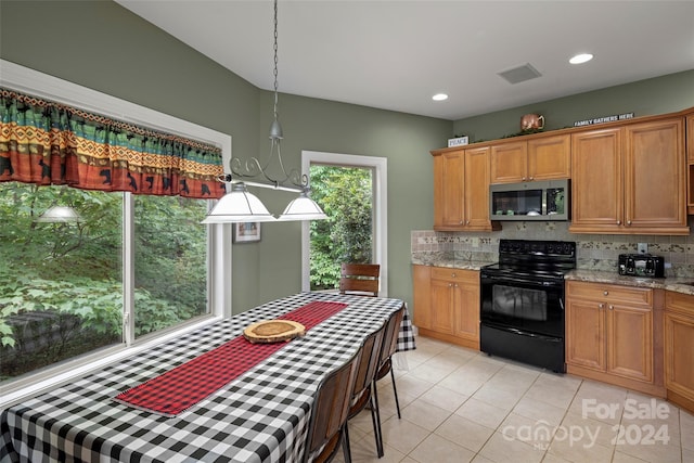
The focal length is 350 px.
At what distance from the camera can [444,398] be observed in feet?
9.00

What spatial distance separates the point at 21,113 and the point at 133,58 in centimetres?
79

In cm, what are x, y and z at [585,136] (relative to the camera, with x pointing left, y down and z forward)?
(-219, -88, 321)

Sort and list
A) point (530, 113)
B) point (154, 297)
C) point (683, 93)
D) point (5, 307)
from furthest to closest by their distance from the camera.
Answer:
1. point (530, 113)
2. point (683, 93)
3. point (154, 297)
4. point (5, 307)

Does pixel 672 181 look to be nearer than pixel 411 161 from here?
Yes

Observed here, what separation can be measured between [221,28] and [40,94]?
45.4 inches

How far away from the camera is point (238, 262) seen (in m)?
3.03

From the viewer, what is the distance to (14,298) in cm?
167

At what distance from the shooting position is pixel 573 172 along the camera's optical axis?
329cm

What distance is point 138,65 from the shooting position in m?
2.15

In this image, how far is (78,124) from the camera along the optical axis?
1788 mm

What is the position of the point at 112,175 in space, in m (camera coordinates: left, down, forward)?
(1.32, -0.32, 1.95)

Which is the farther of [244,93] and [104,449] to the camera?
[244,93]

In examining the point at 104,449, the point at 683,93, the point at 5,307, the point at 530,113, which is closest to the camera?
the point at 104,449

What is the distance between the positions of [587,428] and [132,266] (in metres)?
3.15

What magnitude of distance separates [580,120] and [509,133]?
699 millimetres

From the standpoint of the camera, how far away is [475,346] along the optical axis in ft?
12.2

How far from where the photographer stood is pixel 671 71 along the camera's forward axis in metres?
3.00

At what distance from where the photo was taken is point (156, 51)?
228cm

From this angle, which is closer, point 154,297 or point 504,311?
point 154,297

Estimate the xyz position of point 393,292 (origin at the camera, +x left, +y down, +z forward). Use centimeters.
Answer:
(-54, 71, 407)

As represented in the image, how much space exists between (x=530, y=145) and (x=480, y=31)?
159 centimetres

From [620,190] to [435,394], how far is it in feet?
7.79
